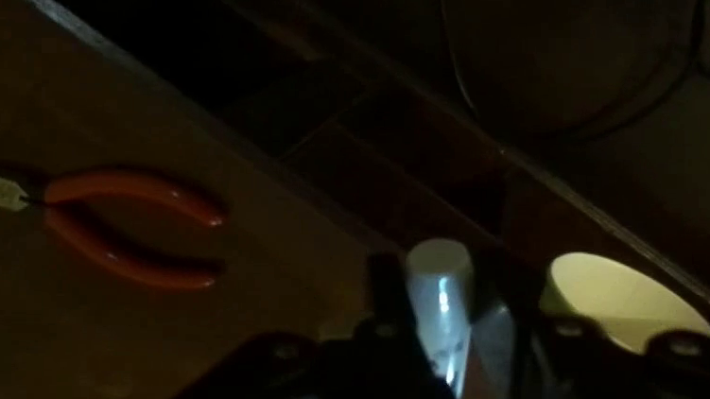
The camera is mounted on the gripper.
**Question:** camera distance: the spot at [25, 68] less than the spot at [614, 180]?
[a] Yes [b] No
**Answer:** a

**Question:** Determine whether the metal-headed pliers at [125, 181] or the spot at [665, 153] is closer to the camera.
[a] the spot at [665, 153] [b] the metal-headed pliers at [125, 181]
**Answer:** b

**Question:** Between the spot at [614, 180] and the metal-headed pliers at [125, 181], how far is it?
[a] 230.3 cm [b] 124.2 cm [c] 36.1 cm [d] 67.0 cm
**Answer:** c

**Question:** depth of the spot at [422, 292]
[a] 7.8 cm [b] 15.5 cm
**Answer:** b

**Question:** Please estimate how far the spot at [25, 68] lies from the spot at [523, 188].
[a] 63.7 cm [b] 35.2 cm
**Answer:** b

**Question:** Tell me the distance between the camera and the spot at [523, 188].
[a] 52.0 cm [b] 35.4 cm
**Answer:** a

